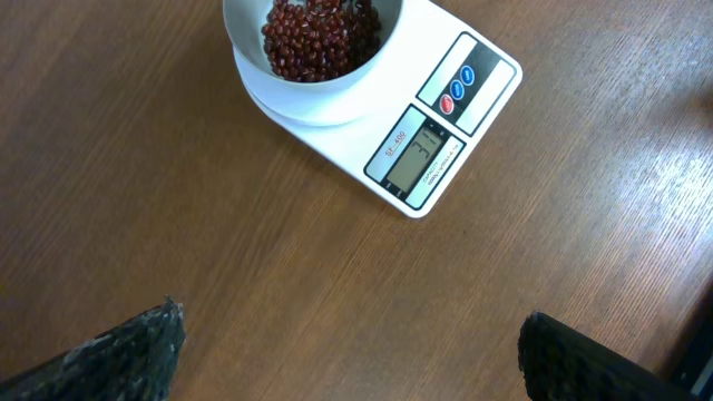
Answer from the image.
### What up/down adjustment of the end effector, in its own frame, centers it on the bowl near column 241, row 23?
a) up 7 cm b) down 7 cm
a)

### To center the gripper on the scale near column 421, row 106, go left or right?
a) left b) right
b)

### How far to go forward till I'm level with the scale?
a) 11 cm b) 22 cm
b)

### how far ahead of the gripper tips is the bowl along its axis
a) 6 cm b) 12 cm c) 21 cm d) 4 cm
c)

